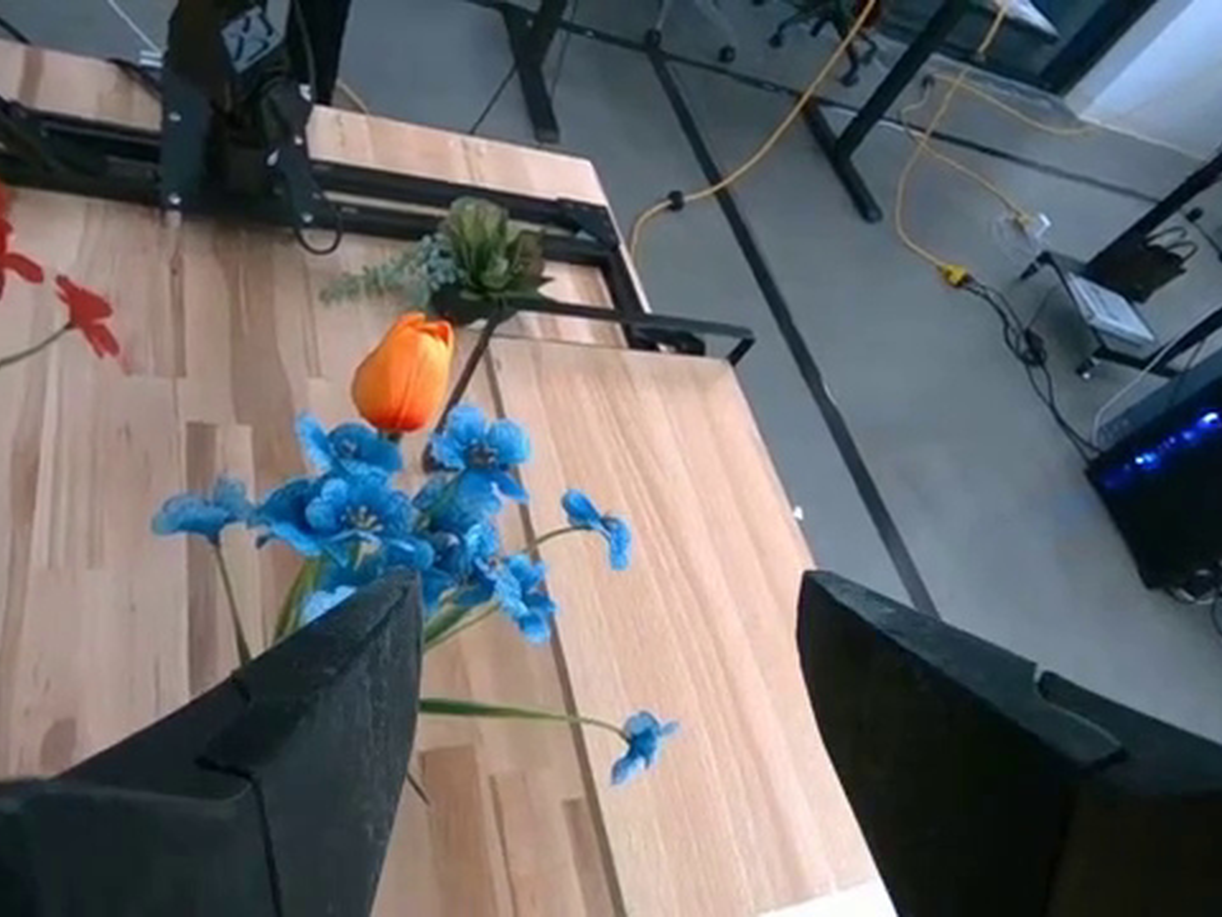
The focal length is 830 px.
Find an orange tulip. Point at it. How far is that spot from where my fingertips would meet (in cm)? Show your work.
Where the fingertips would meet: at (627, 597), depth ≈ 10.9 cm
Orange tulip: at (403, 378), depth ≈ 29.2 cm
Ahead = object depth - fingertip depth = 29.2 - 10.9 = 18.3 cm
Right of the fingertips ≈ -6.1 cm
Down from the fingertips ≈ -4.6 cm
Straight-line distance = √(ahead² + right² + down²) = √(18.3² + (-6.1)² + (-4.6)²) = 19.8 cm
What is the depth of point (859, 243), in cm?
303.2
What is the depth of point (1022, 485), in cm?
255.2
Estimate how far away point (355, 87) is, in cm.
237.6
